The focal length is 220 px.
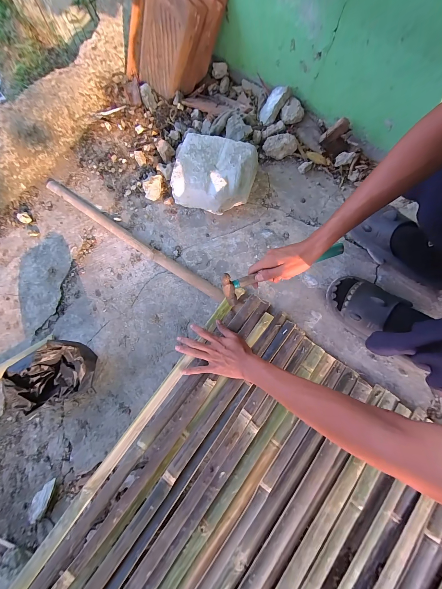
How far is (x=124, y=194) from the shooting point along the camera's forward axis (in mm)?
766

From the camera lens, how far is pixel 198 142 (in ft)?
2.169

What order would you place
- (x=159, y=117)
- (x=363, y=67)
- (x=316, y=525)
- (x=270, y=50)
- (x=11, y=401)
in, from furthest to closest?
(x=159, y=117)
(x=270, y=50)
(x=363, y=67)
(x=11, y=401)
(x=316, y=525)

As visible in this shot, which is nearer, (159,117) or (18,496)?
(18,496)

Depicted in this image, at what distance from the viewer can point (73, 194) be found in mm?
774

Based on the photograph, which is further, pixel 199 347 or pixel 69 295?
pixel 69 295

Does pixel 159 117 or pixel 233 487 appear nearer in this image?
pixel 233 487

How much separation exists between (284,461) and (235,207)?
0.682 m

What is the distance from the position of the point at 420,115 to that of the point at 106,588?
4.106ft

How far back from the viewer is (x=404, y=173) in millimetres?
351

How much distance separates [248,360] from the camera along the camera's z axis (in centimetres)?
48.0

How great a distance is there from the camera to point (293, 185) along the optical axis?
714mm

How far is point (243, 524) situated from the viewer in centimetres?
44.6

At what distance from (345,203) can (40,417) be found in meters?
0.872

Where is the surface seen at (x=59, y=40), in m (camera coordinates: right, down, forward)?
(-1.203, -1.901, 1.649)

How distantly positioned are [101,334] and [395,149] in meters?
0.755

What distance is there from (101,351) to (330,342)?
24.08 inches

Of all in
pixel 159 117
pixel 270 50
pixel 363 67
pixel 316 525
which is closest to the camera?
pixel 316 525

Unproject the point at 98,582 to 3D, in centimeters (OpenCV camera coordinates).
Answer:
(-23.4, 55.4, 42.4)

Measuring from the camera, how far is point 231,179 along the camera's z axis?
0.626 metres

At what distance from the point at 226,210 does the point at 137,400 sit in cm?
60.1

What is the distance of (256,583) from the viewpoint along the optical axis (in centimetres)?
41.6

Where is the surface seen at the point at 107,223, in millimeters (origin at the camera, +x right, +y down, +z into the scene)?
(-369, -231, 716)
